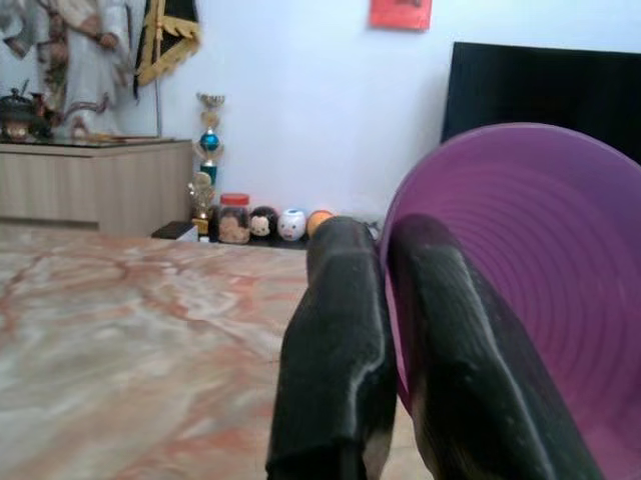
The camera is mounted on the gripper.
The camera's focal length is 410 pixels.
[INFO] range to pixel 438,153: 0.093 m
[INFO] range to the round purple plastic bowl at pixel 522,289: 0.131 m
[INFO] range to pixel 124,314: 0.500 m
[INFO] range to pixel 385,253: 0.090 m
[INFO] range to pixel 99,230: 0.924 m
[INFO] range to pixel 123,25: 1.347 m
